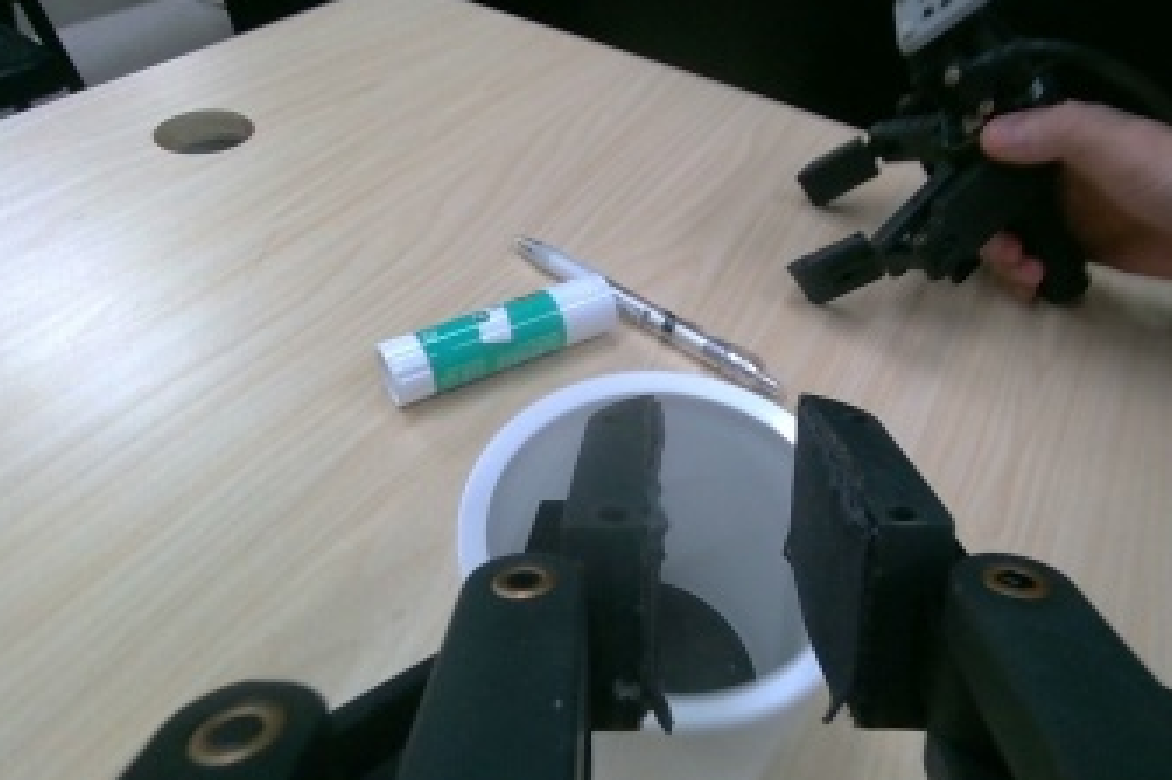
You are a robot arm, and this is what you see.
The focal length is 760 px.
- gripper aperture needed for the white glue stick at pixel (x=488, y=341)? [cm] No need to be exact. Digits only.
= 2
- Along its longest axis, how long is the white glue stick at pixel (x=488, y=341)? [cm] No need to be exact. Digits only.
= 10
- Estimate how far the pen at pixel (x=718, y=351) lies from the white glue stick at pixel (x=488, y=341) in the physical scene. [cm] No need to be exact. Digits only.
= 10
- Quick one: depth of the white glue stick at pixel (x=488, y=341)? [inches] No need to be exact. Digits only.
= 12
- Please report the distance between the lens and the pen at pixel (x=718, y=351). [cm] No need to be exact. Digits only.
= 32
